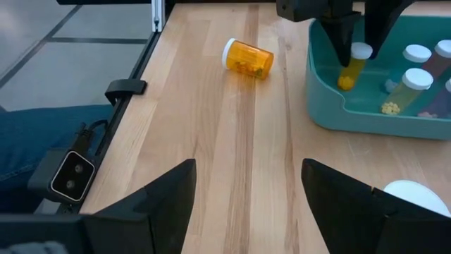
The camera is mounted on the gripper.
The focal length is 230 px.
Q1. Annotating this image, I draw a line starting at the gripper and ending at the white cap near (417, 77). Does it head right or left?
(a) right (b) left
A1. a

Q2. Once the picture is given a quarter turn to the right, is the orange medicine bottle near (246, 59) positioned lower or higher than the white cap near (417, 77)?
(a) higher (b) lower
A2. a

